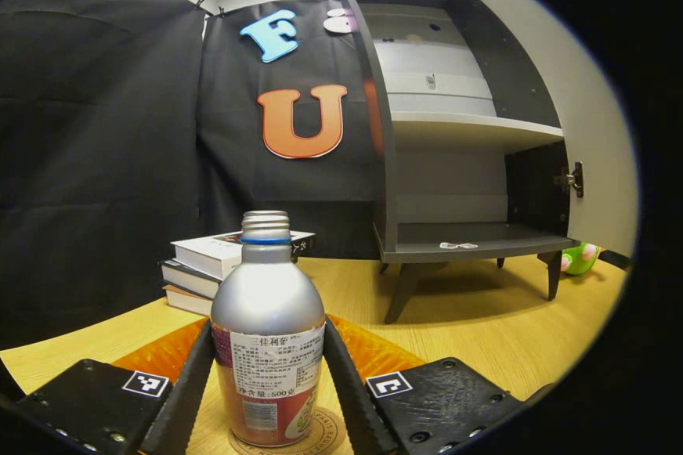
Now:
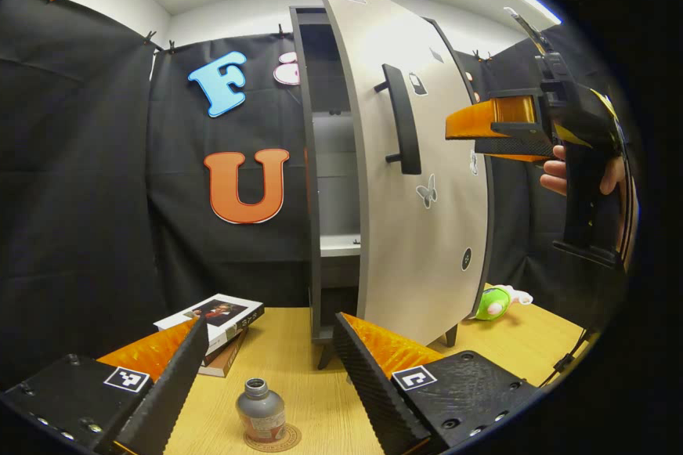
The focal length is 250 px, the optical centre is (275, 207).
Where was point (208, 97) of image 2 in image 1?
[261, 46]
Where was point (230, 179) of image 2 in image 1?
[285, 114]
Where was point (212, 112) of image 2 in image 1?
[265, 58]
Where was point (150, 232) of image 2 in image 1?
[196, 172]
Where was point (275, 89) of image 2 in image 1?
[327, 37]
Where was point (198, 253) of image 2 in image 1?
[246, 193]
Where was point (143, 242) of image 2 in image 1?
[187, 181]
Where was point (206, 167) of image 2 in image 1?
[259, 104]
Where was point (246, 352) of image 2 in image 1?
hidden
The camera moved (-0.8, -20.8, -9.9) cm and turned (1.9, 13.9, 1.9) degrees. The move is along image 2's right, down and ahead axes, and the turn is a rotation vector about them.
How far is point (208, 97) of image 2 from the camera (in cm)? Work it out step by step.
Same point in image 1: (261, 46)
Lens distortion: too large to triangulate
Depth ~ 92.8 cm
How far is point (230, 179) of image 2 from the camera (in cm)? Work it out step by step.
Same point in image 1: (285, 114)
Lens distortion: too large to triangulate
Depth ~ 87.1 cm
